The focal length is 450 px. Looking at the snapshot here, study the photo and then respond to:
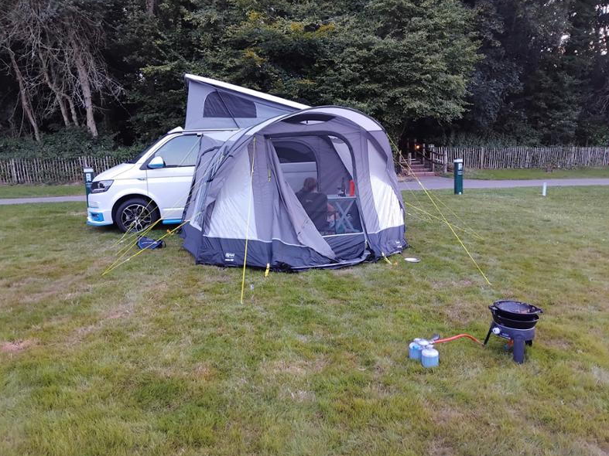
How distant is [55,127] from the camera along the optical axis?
1929cm

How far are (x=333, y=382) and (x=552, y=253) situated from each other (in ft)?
15.3

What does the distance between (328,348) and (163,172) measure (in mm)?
5107

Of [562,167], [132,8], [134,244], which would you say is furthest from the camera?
[562,167]

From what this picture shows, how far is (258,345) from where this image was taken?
3.60 metres

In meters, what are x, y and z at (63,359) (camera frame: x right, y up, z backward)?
(-1.82, -0.99, -3.36)

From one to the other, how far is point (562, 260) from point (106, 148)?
16.6 meters

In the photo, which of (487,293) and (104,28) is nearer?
(487,293)

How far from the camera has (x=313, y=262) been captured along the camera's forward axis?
18.4 feet

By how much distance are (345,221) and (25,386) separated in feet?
14.0

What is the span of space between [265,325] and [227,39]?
1484 cm

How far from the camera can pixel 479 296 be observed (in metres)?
4.62

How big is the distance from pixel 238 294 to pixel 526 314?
2.75 metres

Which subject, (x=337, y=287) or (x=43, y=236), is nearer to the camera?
(x=337, y=287)

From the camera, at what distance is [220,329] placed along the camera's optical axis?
388cm

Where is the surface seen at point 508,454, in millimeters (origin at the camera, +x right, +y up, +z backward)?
(1094, -1217, -2385)

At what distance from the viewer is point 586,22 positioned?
23.9 m

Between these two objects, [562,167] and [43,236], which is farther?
[562,167]

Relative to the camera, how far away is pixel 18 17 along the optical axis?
15909mm

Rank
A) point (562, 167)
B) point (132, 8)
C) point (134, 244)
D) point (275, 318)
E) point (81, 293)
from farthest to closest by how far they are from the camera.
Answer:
point (562, 167), point (132, 8), point (134, 244), point (81, 293), point (275, 318)

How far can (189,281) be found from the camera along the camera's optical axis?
515 centimetres

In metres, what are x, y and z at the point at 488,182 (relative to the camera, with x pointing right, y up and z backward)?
(6.59, 1.65, -15.94)

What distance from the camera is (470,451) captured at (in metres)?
2.41
